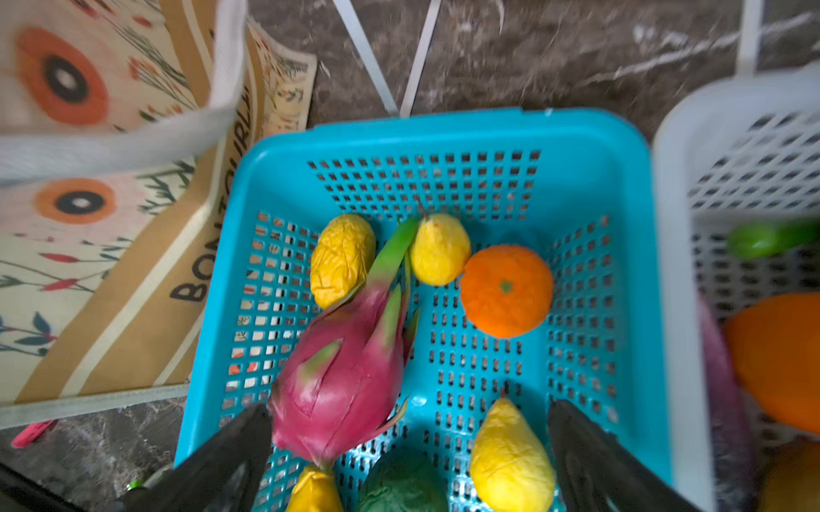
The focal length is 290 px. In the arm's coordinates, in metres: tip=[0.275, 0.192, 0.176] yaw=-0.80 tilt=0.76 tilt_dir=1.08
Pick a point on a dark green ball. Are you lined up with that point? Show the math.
Dark green ball: pixel (402, 486)
Going straight down, the gripper lands at: (459, 363)
Error right in the picture ≈ -0.036 m
Error up in the picture ≈ -0.070 m
Picture right, in the arm's axes = (cos(yaw), sin(yaw)) = (cos(-0.80), sin(-0.80)) = (0.697, -0.717)
Picture up, in the arm's axes = (-sin(yaw), cos(yaw)) = (0.717, 0.697)
Move = error right * picture right + error up * picture up = -0.036 * (0.697, -0.717) + (-0.070) * (0.717, 0.697) = (-0.075, -0.023) m
Target = tip + move = (0.275, 0.192) + (-0.075, -0.023) = (0.200, 0.169) m
Distance to move = sqrt((-0.075)^2 + (-0.023)^2) = 0.078 m
Lined up (within 0.02 m)? 0.078 >= 0.02, so no
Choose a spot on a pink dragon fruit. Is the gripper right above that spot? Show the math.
Pink dragon fruit: pixel (337, 385)
Going straight down, the gripper lands at: (459, 363)
Error right in the picture ≈ -0.070 m
Error up in the picture ≈ -0.006 m
Picture right, in the arm's axes = (cos(yaw), sin(yaw)) = (cos(-0.80), sin(-0.80)) = (0.697, -0.717)
Picture up, in the arm's axes = (-sin(yaw), cos(yaw)) = (0.717, 0.697)
Move = error right * picture right + error up * picture up = -0.070 * (0.697, -0.717) + (-0.006) * (0.717, 0.697) = (-0.053, 0.046) m
Target = tip + move = (0.275, 0.192) + (-0.053, 0.046) = (0.222, 0.238) m
Distance to move = sqrt((-0.053)^2 + 0.046^2) = 0.070 m
Lined up (within 0.02 m)? 0.070 >= 0.02, so no
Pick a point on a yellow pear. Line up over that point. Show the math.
Yellow pear: pixel (511, 470)
Going straight down, the gripper lands at: (459, 363)
Error right in the picture ≈ 0.035 m
Error up in the picture ≈ -0.053 m
Picture right, in the arm's axes = (cos(yaw), sin(yaw)) = (cos(-0.80), sin(-0.80)) = (0.697, -0.717)
Picture up, in the arm's axes = (-sin(yaw), cos(yaw)) = (0.717, 0.697)
Move = error right * picture right + error up * picture up = 0.035 * (0.697, -0.717) + (-0.053) * (0.717, 0.697) = (-0.014, -0.062) m
Target = tip + move = (0.275, 0.192) + (-0.014, -0.062) = (0.261, 0.130) m
Distance to move = sqrt((-0.014)^2 + (-0.062)^2) = 0.064 m
Already lined up (within 0.02 m)? 0.064 >= 0.02, so no
